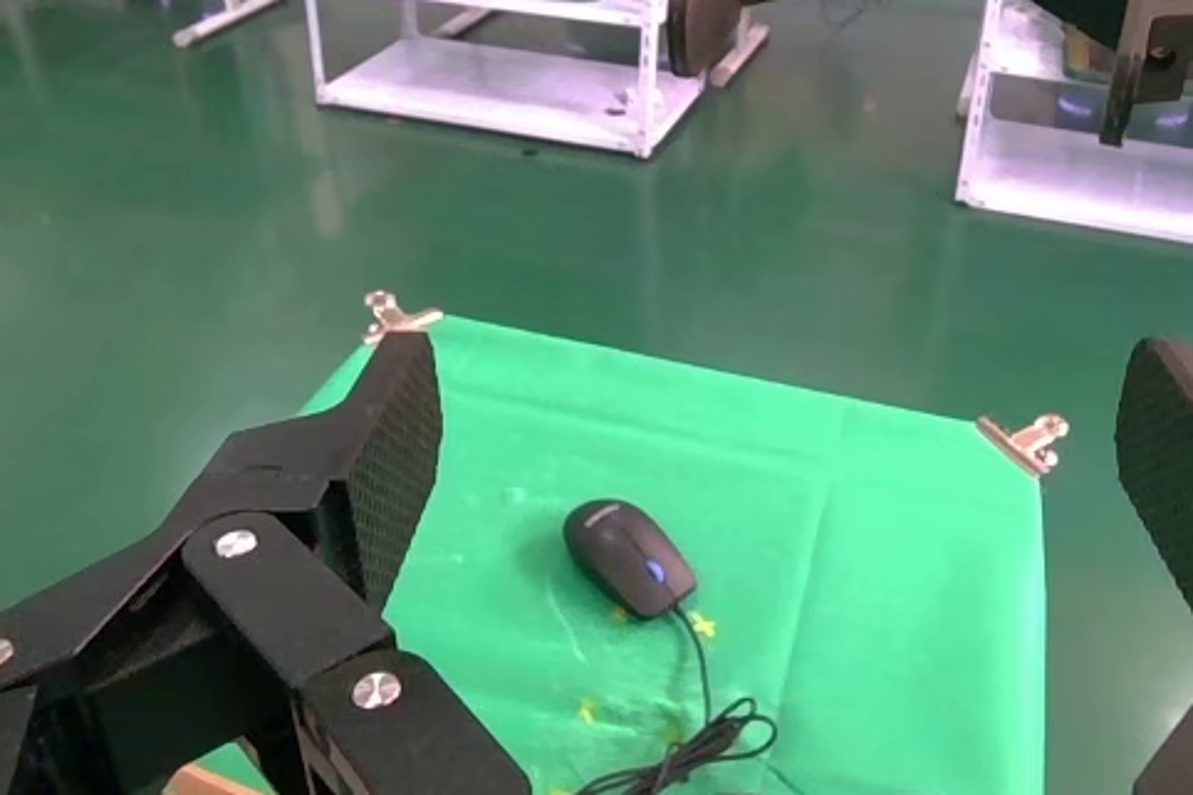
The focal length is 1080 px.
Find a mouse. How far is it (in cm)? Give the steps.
Position in the image: (627, 556)
Opposite edges: (580, 507), (676, 603)
Span in pixels = sqrt((676 - 580)**2 + (603 - 507)**2) = 136 px
Actual span ~ 9.6 cm
Distance from the camera = focal length * actual span / span in pixels = 1080 * 9.6 / 136 = 76.2 cm
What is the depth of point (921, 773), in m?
0.645
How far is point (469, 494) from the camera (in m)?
0.830
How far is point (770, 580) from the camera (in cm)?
77.3
